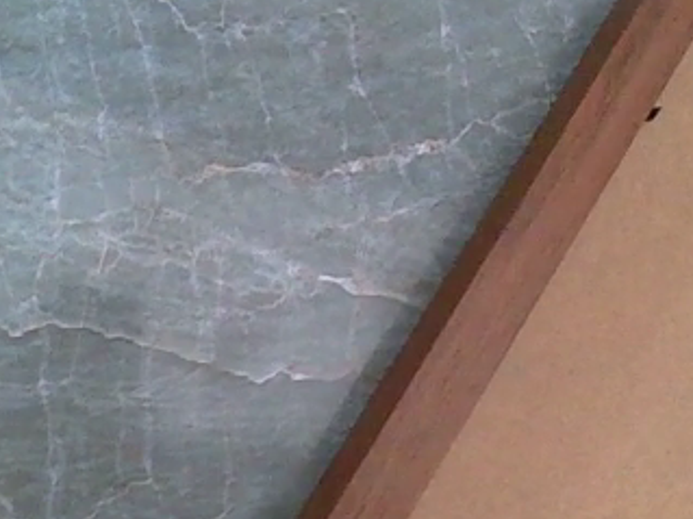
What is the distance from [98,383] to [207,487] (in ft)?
0.101

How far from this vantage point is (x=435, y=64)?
0.641ft

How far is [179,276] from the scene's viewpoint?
0.568 ft

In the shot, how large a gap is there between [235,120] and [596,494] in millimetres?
119

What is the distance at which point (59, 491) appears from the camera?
6.37 inches

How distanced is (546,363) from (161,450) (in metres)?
0.089

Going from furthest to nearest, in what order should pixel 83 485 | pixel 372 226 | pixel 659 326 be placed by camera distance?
pixel 659 326 > pixel 372 226 > pixel 83 485

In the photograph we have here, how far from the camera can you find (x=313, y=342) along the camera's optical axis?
0.181m

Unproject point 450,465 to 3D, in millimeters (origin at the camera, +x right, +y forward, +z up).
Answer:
(23, 187, -46)

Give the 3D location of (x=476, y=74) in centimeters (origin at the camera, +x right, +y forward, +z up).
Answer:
(2.9, 19.8, 4.1)

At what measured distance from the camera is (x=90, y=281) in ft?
0.550

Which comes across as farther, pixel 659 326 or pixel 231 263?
pixel 659 326

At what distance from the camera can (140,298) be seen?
0.170 metres

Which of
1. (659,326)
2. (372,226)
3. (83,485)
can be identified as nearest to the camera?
(83,485)

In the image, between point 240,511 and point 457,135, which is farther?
point 457,135

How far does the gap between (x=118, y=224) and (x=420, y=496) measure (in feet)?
0.274

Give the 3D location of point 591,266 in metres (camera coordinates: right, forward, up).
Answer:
(0.057, 0.203, -0.002)

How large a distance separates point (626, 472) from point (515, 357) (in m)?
0.041

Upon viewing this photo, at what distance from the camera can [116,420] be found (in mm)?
167

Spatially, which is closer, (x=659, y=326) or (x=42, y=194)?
(x=42, y=194)

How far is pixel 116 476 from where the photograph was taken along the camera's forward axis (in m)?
0.165

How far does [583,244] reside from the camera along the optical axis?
20.3cm

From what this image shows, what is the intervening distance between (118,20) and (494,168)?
0.283ft
